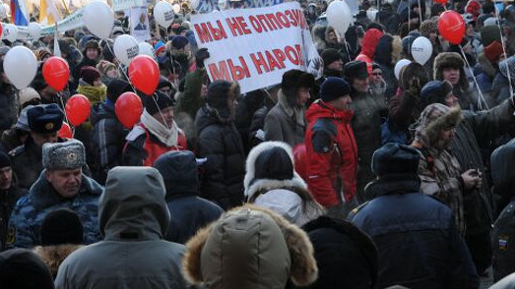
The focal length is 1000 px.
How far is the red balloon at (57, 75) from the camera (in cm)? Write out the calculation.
Edge pixels: (55, 56), (56, 91)
True size ~ 31.2 cm
Size in pixels = sqrt((56 - 55)**2 + (91 - 56)**2) = 35 px
Depth = focal length * true size / size in pixels = 1000 * 31.2 / 35 = 891.4 cm
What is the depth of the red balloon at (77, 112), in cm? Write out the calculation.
Edge pixels: (77, 93), (77, 126)
True size ~ 27.8 cm
Size in pixels = 126 - 93 = 33 px
Depth = focal length * true size / size in pixels = 1000 * 27.8 / 33 = 842.4 cm
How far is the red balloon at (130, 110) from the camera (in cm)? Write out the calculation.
Edge pixels: (128, 91), (128, 129)
True size ~ 28.8 cm
Size in pixels = 129 - 91 = 38 px
Depth = focal length * true size / size in pixels = 1000 * 28.8 / 38 = 757.9 cm
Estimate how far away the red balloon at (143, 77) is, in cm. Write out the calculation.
Edge pixels: (144, 54), (144, 94)
True size ~ 32.7 cm
Size in pixels = 94 - 54 = 40 px
Depth = focal length * true size / size in pixels = 1000 * 32.7 / 40 = 817.5 cm
